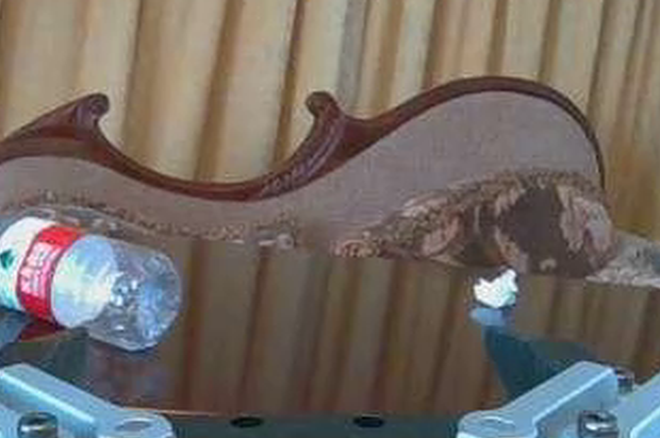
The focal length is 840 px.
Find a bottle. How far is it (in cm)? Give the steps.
Position in the image: (41, 266)
Edges: (37, 316), (64, 226)
Span in pixels = √((64 - 37)² + (316 - 226)²) = 94 px
Real span ≈ 6.0 cm
Distance = focal length × real span / span in pixels = 840 × 6.0 / 94 = 53.6 cm
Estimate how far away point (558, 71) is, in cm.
278.5
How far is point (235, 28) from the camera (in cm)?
261.7
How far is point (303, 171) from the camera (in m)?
2.123
